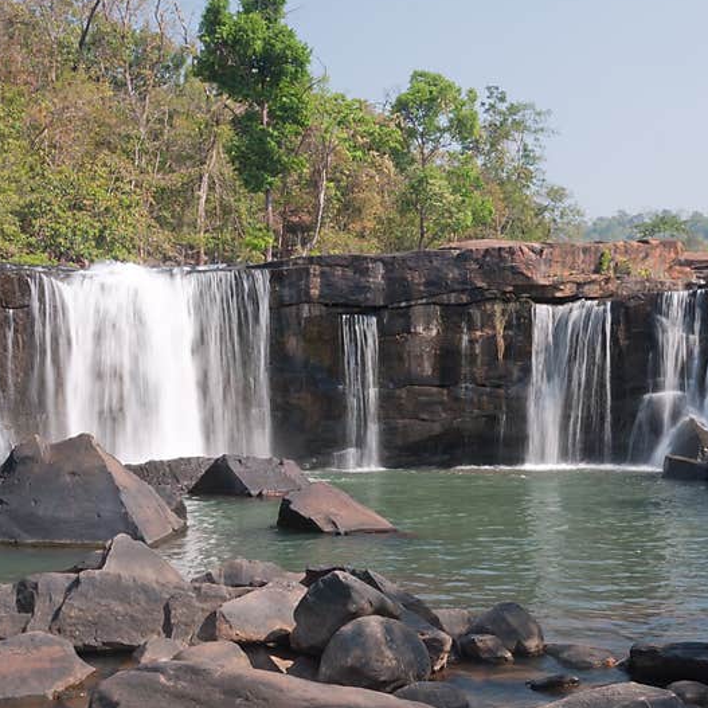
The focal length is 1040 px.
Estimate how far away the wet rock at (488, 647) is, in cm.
646.1
